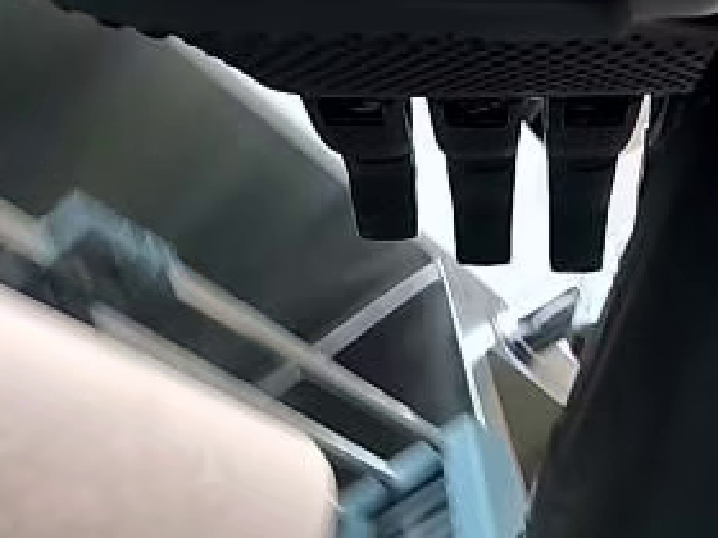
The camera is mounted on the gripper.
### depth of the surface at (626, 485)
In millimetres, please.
About 71 mm

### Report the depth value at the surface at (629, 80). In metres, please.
About 0.073 m

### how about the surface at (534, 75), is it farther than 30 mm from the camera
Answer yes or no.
Yes

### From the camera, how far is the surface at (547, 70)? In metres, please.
About 0.074 m

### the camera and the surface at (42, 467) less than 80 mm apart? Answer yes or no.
No

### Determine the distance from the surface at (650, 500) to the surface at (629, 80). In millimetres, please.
About 41 mm

